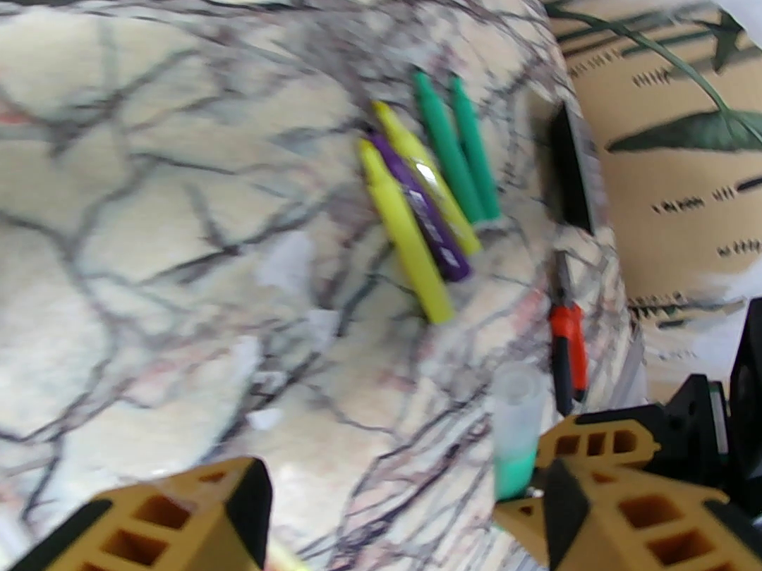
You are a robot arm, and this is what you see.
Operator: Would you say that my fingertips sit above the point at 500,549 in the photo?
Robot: yes
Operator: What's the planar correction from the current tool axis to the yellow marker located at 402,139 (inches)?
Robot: 0.4 right and 0.5 up
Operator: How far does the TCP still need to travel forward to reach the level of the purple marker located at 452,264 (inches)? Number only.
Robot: 7.8
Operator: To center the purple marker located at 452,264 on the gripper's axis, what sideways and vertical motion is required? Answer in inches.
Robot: 1.6 right and 2.5 down
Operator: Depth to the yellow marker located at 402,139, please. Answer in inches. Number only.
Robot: 11.0
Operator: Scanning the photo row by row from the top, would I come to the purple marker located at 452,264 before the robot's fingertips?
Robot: yes
